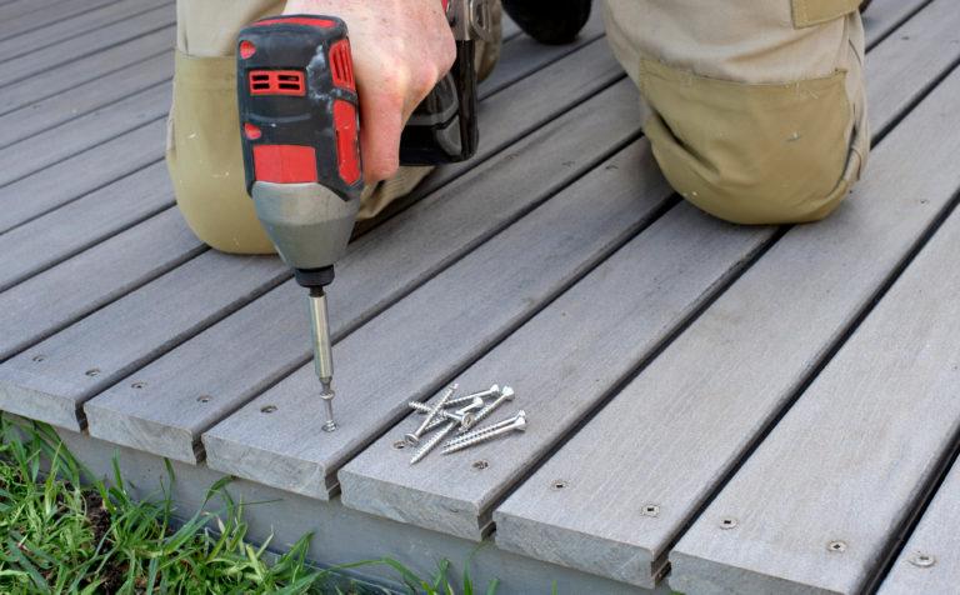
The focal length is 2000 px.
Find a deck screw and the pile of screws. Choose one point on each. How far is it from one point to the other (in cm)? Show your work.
Deck screw: at (490, 434), depth: about 115.9 cm
Pile of screws: at (463, 420), depth: about 117.0 cm
Offset across the image: about 1.8 cm
Depth offset = 117.0 - 115.9 = 1.1 cm
Straight-line distance = sqrt(offset across the image^2 + depth offset^2) = sqrt(1.8^2 + 1.1^2) = 2.1 cm
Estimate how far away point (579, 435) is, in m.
1.157
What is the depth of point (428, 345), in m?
1.269
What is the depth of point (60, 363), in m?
1.296
